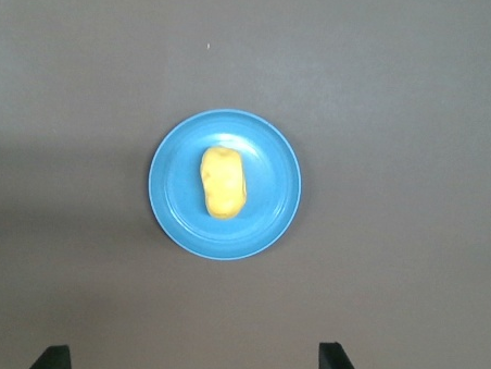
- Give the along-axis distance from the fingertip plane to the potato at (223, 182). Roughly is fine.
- Approx. 36 centimetres
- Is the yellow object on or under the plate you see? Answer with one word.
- On
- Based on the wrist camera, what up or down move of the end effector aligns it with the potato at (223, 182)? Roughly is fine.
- Up by 4 centimetres
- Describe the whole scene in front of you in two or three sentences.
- A round blue plate sits on a plain grayish-brown surface, with a yellow, oblong object that looks like a potato resting on it. The dark tips of my gripper show at the bottom edge of the view. The rest of the surface is mostly empty.
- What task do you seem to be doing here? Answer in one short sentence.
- I seem to be either picking up an object from a dish or have just placed it there.
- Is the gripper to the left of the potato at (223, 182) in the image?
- Yes
